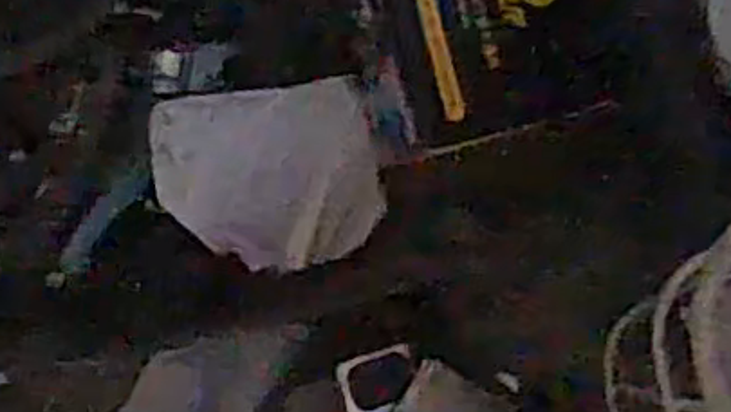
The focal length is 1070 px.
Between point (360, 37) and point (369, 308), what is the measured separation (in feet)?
0.450

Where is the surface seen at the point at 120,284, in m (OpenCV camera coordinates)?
(-0.124, 0.040, 0.530)

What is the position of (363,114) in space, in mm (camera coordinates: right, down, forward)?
(-2, -46, 537)

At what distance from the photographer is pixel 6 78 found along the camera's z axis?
497 mm

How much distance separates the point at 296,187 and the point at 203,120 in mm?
62

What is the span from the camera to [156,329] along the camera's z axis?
53.5cm

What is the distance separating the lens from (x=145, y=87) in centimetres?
51.5

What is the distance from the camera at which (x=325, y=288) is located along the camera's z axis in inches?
21.59

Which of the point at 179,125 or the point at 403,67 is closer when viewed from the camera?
the point at 179,125

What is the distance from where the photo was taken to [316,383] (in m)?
0.553

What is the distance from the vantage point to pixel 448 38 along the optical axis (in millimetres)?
492

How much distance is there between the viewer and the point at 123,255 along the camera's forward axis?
52.9cm

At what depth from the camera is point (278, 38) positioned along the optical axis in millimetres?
527

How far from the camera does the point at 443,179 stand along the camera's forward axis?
542 millimetres

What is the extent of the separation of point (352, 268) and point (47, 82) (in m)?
0.179

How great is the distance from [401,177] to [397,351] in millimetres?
89

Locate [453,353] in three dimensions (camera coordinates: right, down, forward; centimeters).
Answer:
(4.3, 7.4, 55.3)

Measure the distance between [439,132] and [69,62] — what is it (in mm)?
185
